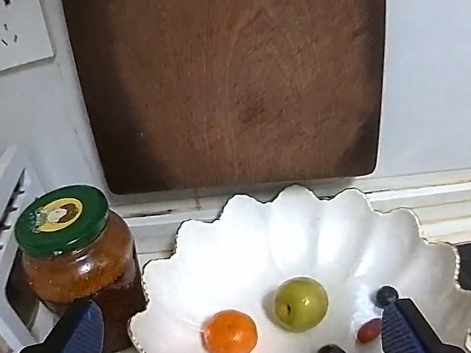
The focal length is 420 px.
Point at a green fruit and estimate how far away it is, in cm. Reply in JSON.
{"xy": [299, 303], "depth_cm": 34.1}
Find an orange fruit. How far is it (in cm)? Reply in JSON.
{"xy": [230, 335], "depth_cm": 33.3}
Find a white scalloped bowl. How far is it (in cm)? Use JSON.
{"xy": [423, 274], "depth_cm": 36.2}
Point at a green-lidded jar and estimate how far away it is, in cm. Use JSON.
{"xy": [77, 254], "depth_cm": 30.2}
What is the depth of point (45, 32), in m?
0.332
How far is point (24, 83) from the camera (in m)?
0.365
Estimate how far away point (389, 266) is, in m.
0.394
